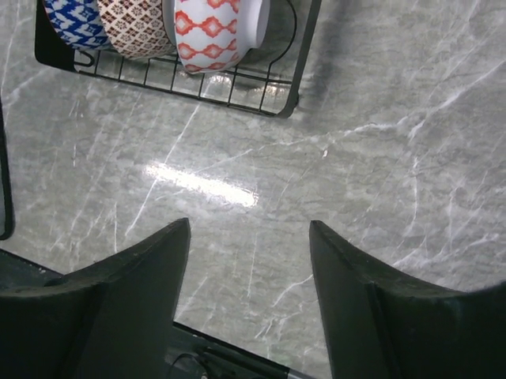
Q: In which direction and by how much should the end effector translate sideways to align with the blue patterned bowl near (74,19)? (in cm)
A: Left: 16.5 centimeters
Q: How far away along the pointing direction is the blue patterned bowl near (74,19) from the gripper fingertips? (in cm)
A: Around 21.5 centimeters
